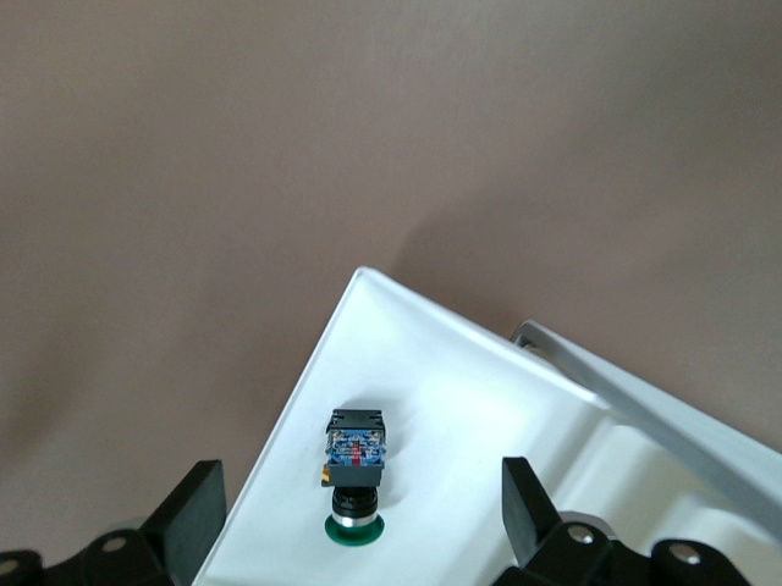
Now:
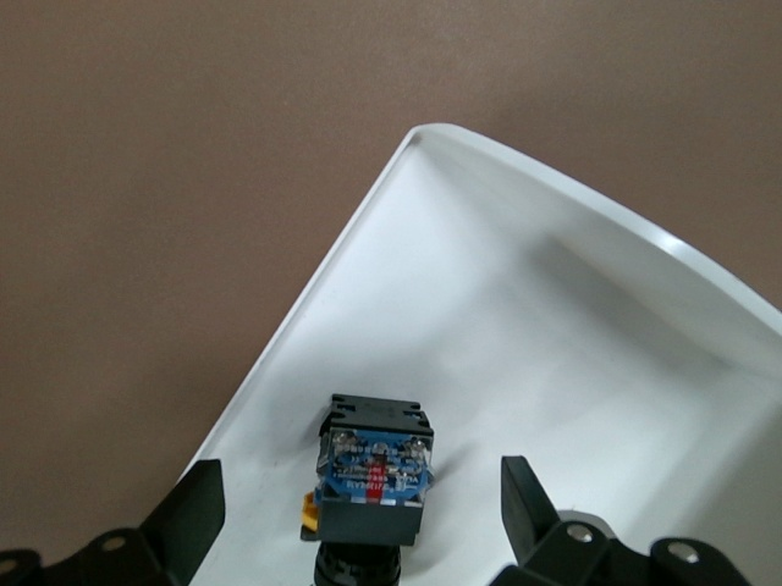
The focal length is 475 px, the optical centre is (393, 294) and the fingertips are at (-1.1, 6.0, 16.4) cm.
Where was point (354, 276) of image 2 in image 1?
[339, 347]
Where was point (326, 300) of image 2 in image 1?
[324, 360]
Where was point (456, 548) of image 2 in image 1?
[412, 491]
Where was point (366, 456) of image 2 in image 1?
[349, 442]
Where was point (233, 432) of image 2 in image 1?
[283, 434]
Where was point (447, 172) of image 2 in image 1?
[380, 291]
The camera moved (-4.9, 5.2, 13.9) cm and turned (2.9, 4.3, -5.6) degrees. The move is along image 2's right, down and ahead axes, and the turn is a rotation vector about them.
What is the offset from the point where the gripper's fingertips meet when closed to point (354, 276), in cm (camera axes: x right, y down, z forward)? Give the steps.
Match in image 1: (339, 347)
Lens distortion: small
With the camera's turn undone = (339, 347) rotated by (-2.9, -4.3, 5.6) degrees = (296, 365)
Disparity in y = 365 − 276 = 89 px
Pixels from centre = 365 − 294 = 71 px
Depth = (focal length × move down − pixels from centre × move ahead) ÷ disparity = (475 × 5.2 − 71 × 13.9) ÷ 89 = (2470 − 986.9) ÷ 89 = 1483.1 ÷ 89 = 16.7 cm
Right of the camera = (x − centre x) × depth ÷ focal length = (354 − 393) × 16.7 ÷ 475 = -1.4 cm
Down from the camera = (y − centre y) × depth ÷ focal length = (276 − 294) × 16.7 ÷ 475 = -0.6 cm
From the fingertips = (right, down, depth) − fingertips = (-1.4, -0.6, 16.7) − (-1.1, 6.0, 16.4) = (-0.3, -6.6, 0.3) cm
Is that point where the fingertips would close? no
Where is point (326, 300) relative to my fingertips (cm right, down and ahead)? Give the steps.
Match in image 1: (324, 360)
Lens distortion: small
With the camera's turn undone = (324, 360) rotated by (-2.9, -4.3, 5.6) degrees = (279, 377)
Disparity in y = 377 − 300 = 77 px
Pixels from centre = 377 − 294 = 83 px
Depth = (focal length × move down − pixels from centre × move ahead) ÷ disparity = (475 × 5.2 − 83 × 13.9) ÷ 77 = (2470 − 1153.7) ÷ 77 = 1316.3 ÷ 77 = 17.1 cm
Right of the camera = (x − centre x) × depth ÷ focal length = (326 − 393) × 17.1 ÷ 475 = -2.4 cm
Down from the camera = (y − centre y) × depth ÷ focal length = (300 − 294) × 17.1 ÷ 475 = 0.2 cm
From the fingertips = (right, down, depth) − fingertips = (-2.4, 0.2, 17.1) − (-1.1, 6.0, 16.4) = (-1.3, -5.8, 0.7) cm
Is that point where the fingertips would close? no
